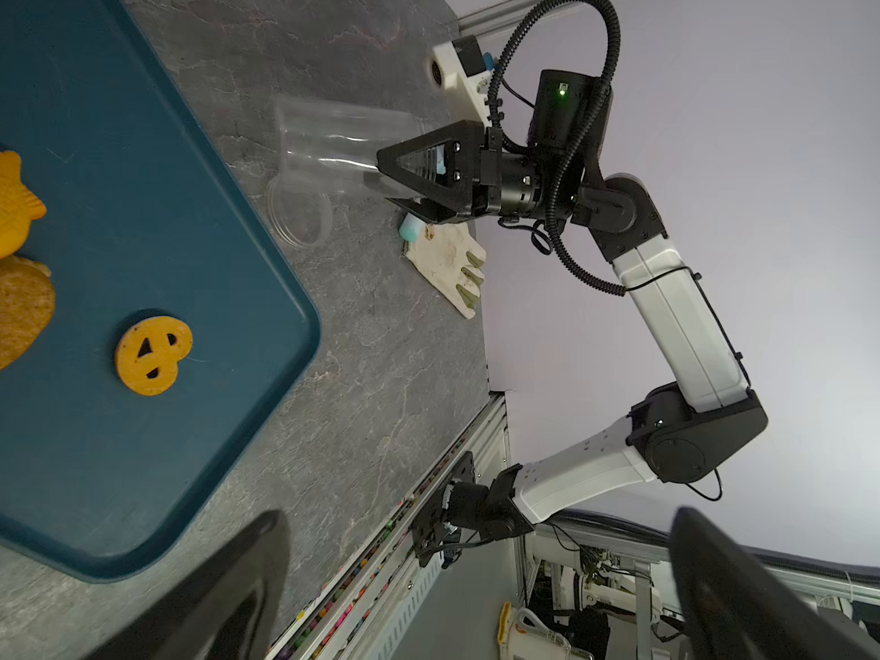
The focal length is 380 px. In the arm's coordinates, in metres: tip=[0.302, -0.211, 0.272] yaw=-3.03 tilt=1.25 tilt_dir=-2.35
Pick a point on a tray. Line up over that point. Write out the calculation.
Tray: at (75, 468)
Going straight down, the gripper lands at: (21, 460)
Error right in the picture ≈ 0.021 m
Error up in the picture ≈ -0.007 m
Picture right, in the arm's axes = (cos(yaw), sin(yaw)) = (cos(-3.03), sin(-3.03)) = (-0.994, -0.111)
Picture up, in the arm's axes = (-sin(yaw), cos(yaw)) = (0.111, -0.994)
Move = error right × picture right + error up × picture up = 0.021 × (-0.994, -0.111) + (-0.007) × (0.111, -0.994) = (-0.022, 0.005) m
New position = tip + move = (0.302, -0.211) + (-0.022, 0.005) = (0.280, -0.206) m
Distance to move = √((-0.022)² + 0.005²) = 0.023 m
Lined up before moving (within 0.02 m)? 0.023 ≥ 0.02, so no
